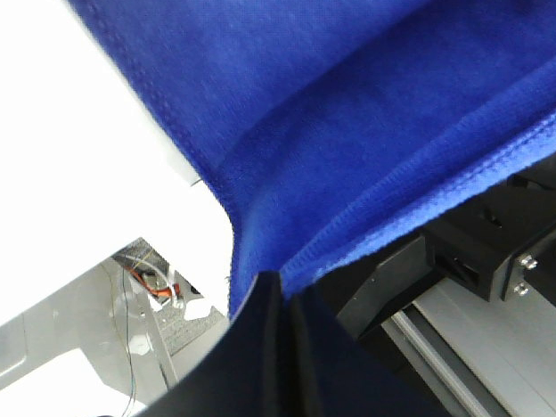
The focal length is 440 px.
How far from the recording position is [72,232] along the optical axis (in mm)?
141

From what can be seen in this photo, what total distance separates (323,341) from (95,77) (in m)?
0.09

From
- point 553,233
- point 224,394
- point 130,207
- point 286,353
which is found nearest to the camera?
point 224,394

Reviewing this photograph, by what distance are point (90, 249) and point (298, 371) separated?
0.10m

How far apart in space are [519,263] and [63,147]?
0.878 feet

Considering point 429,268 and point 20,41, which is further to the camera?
point 429,268

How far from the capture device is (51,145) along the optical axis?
0.393 feet

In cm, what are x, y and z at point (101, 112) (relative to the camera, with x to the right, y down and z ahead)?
(-4.9, -2.6, 12.1)

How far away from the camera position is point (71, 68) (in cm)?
11.0

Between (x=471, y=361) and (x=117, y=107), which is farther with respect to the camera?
(x=471, y=361)

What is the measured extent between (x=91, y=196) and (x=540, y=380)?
1.165ft

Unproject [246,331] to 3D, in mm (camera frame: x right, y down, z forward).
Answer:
(-6, 24, 87)

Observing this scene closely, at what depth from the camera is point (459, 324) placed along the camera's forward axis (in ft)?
1.27

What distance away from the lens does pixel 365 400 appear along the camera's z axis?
0.212 feet

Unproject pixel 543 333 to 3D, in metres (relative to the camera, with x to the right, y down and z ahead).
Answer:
(0.208, 0.098, 0.353)

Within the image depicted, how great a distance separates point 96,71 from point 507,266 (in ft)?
0.87

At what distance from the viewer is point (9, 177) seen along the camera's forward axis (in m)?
0.12

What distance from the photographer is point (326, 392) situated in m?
0.07

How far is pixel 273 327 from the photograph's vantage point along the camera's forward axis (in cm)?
8.9

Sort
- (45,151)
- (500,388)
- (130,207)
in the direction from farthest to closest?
(500,388)
(130,207)
(45,151)

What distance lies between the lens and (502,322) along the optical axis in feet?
1.21

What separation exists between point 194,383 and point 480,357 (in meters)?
0.36
